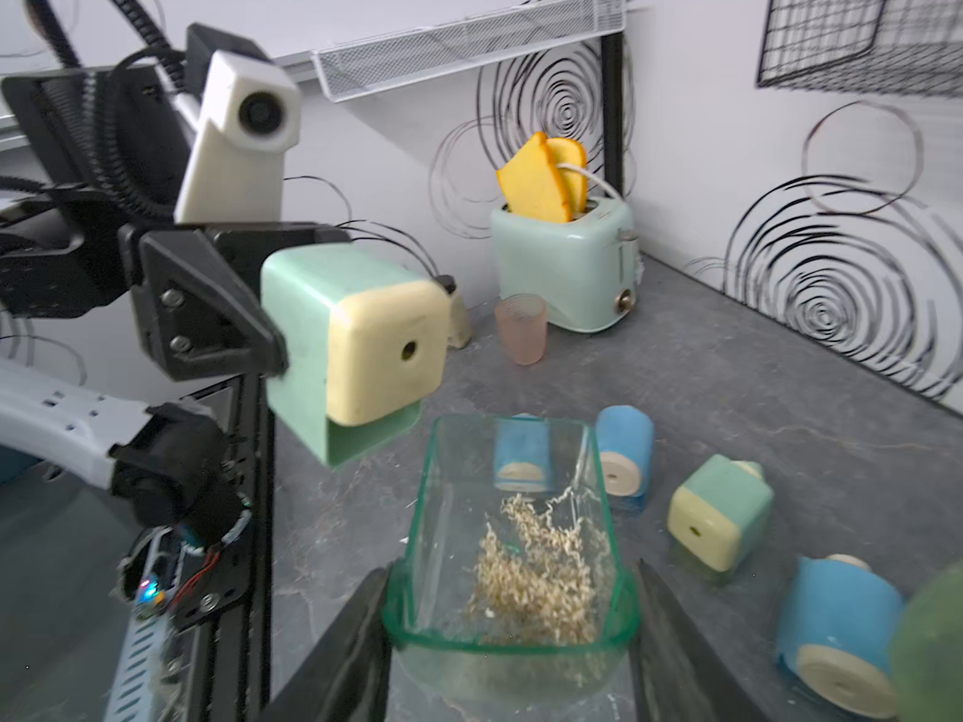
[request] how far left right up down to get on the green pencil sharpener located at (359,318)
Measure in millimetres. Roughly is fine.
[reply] left by 54; up by 33
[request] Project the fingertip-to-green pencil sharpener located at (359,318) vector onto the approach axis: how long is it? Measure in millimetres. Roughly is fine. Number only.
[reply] 71
